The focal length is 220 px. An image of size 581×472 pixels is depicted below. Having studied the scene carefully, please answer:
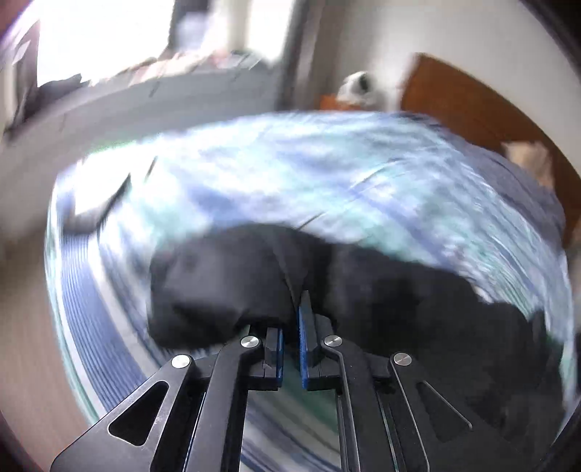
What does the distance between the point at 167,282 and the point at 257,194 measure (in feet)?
0.544

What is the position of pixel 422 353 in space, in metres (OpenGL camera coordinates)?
(0.101, -0.085, -0.130)

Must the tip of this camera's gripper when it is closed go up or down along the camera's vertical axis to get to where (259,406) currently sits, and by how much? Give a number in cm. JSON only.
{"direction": "down", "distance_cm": 7.8}

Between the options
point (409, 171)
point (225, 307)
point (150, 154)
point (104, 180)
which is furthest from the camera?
point (409, 171)

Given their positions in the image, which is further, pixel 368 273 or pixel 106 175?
pixel 106 175

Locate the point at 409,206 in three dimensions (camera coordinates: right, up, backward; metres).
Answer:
(0.203, 0.055, -0.330)

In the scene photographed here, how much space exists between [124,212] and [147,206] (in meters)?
0.030

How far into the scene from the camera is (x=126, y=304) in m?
0.134

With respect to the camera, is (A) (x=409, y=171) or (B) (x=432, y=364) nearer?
(B) (x=432, y=364)

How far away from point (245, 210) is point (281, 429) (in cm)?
20.7

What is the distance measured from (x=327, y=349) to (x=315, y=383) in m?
0.013

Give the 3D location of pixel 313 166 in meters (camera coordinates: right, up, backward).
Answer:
(0.041, 0.117, -0.343)

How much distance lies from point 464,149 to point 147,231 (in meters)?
1.421

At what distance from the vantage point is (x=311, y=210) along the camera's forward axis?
0.258 metres

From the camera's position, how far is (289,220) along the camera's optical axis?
9.38 inches

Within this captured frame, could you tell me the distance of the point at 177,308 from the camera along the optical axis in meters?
0.109

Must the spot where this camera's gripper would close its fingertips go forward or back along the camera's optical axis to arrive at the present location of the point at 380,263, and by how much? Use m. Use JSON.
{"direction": "forward", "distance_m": 0.037}

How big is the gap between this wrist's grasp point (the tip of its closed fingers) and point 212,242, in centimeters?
5.8

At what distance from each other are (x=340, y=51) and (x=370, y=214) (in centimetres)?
183.8

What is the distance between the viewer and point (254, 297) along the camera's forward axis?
102 mm

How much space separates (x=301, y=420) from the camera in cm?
11.8

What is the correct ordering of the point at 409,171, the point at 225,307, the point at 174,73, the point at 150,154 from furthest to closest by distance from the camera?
the point at 174,73, the point at 409,171, the point at 150,154, the point at 225,307

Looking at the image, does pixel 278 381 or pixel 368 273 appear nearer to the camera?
pixel 278 381

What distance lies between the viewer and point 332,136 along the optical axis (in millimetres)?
476

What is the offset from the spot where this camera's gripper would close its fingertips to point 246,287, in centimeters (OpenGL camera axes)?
(-2.0, 1.2, 2.4)

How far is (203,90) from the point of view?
1116mm

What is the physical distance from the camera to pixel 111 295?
134mm
